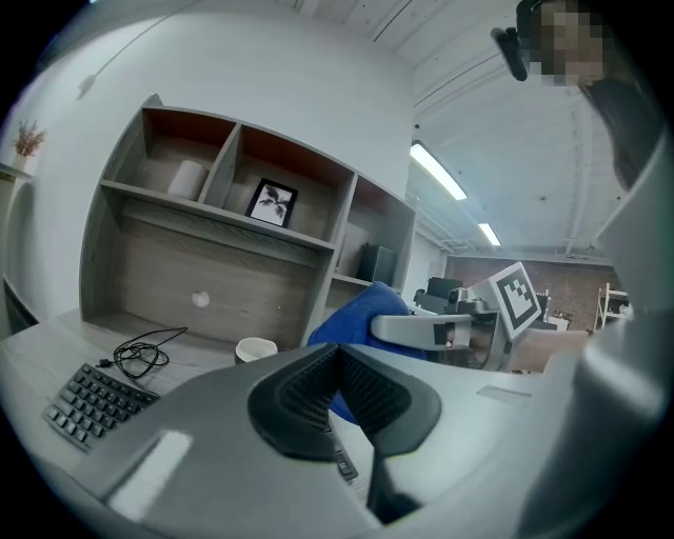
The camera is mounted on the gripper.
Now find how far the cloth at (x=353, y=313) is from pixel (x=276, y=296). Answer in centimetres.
35.3 cm

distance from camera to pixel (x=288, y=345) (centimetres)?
47.2 cm

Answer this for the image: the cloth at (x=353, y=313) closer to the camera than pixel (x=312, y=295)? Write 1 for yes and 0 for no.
1

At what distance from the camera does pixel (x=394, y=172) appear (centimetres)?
63.9 cm

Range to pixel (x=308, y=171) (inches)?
16.5 in

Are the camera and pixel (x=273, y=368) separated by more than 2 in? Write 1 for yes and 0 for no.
1

